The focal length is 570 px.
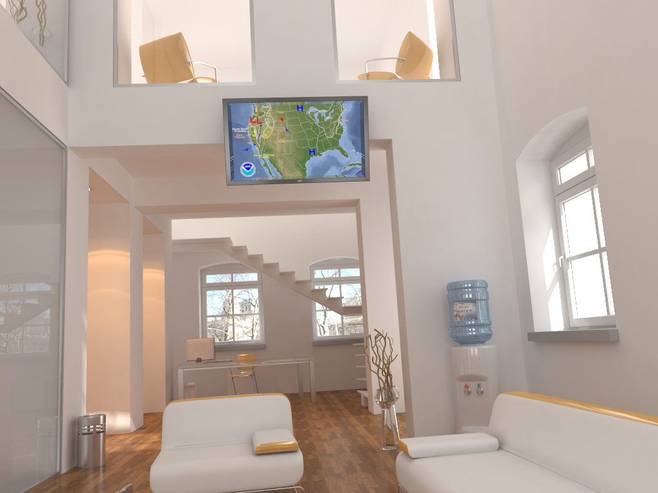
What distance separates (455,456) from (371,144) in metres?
3.53

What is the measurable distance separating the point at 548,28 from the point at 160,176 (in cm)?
531

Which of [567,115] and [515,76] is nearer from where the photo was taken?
[567,115]

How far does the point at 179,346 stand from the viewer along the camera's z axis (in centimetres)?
1143

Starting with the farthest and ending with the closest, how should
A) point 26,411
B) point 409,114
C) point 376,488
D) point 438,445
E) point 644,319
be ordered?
point 409,114 → point 26,411 → point 376,488 → point 644,319 → point 438,445

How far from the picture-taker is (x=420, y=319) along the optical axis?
5.46 metres

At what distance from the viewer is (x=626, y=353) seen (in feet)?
12.6

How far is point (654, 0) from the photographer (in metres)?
3.41

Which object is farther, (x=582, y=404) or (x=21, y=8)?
(x=21, y=8)

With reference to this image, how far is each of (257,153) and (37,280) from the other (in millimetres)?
2218

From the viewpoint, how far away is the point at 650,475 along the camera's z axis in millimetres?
2058

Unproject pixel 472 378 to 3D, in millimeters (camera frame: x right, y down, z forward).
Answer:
(1257, 1156, 4989)

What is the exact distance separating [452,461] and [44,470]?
349 cm

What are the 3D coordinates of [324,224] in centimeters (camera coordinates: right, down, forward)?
(-10, -46, 1208)

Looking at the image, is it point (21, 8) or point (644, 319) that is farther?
point (21, 8)

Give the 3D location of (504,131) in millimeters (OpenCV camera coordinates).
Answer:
(1758, -1151, 5720)

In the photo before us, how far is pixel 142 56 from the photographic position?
569cm

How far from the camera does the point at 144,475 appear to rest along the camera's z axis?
4750mm

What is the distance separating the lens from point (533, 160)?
215 inches

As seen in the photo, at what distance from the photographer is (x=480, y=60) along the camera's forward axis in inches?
235

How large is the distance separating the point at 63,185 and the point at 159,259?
178 inches

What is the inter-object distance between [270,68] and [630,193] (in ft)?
11.7

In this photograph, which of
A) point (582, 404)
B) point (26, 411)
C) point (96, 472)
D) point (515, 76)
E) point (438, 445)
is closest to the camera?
point (582, 404)
